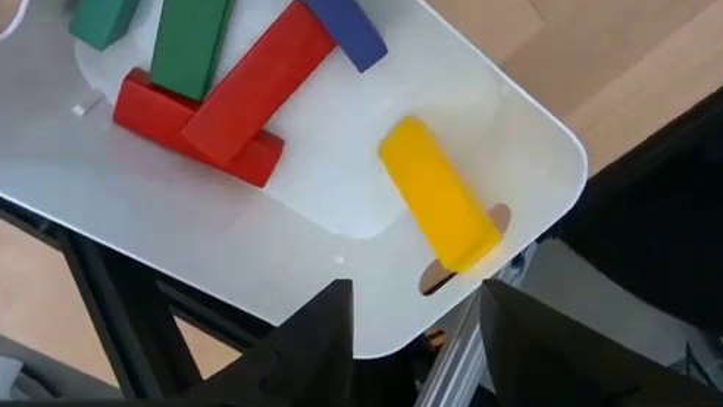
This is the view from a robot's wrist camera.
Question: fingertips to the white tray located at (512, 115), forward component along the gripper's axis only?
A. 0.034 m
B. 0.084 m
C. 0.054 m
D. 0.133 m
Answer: D. 0.133 m

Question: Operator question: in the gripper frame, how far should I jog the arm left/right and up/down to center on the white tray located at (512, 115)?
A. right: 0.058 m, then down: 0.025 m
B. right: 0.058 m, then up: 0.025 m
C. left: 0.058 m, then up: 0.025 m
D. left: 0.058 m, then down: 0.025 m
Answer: B. right: 0.058 m, then up: 0.025 m

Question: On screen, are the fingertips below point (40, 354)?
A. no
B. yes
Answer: A. no

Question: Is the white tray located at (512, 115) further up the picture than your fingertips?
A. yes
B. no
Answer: A. yes

